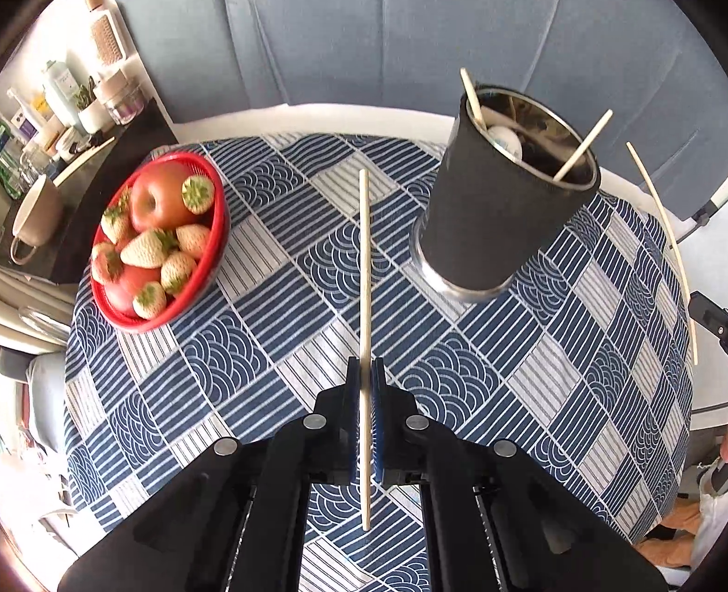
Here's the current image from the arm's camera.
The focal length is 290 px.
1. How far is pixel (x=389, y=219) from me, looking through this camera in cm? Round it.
Approximately 29 cm.
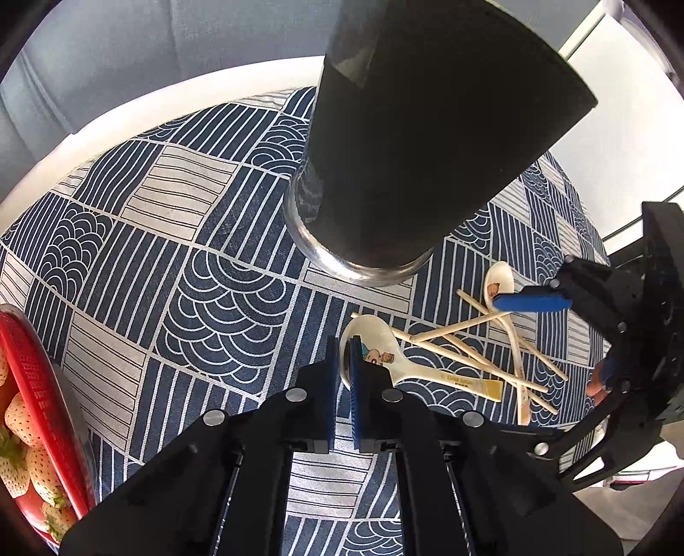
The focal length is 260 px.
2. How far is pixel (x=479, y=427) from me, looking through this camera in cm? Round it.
Approximately 6 cm.
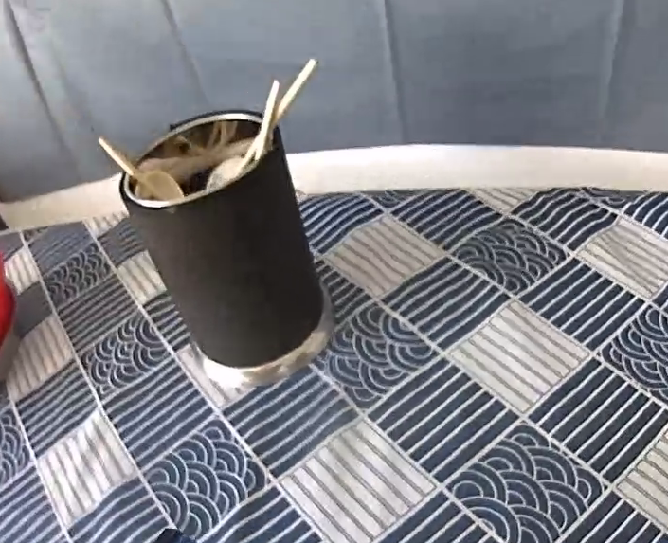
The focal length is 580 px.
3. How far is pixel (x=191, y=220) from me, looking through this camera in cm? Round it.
Approximately 32 cm.
